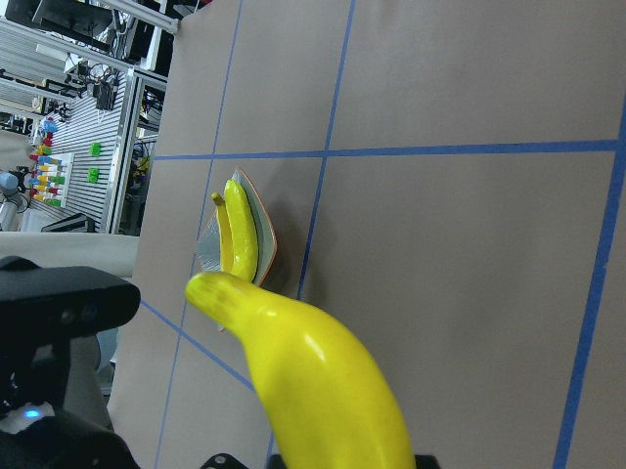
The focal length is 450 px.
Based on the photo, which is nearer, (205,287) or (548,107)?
(205,287)

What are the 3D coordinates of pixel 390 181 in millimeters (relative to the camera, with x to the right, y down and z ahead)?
(99, -67, 579)

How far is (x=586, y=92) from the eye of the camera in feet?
1.337

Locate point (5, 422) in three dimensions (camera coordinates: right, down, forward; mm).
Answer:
(-124, 77, 181)

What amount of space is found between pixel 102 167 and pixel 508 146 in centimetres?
188.4

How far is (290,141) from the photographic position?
0.775 metres

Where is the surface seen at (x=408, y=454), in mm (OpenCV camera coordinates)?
(29, 68, 138)

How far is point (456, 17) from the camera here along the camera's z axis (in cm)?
53.3

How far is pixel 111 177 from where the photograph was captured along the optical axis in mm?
1841

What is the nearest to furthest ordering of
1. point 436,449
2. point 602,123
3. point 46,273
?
point 46,273 → point 602,123 → point 436,449

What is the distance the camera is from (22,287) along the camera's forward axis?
0.584ft

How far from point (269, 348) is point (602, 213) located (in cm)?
35.3

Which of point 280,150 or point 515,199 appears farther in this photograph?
point 280,150

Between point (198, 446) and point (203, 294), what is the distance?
2.724 feet

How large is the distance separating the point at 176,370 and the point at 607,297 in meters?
0.879

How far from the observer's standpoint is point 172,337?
1046 mm

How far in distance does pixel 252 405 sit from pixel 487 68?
0.610 metres

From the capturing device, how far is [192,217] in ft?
3.466

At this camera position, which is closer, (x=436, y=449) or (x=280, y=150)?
(x=436, y=449)

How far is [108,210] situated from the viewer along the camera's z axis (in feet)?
6.038

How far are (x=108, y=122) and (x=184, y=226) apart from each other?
1.169 m

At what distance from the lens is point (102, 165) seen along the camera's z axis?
1.969 metres

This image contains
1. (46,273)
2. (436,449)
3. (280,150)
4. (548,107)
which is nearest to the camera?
(46,273)
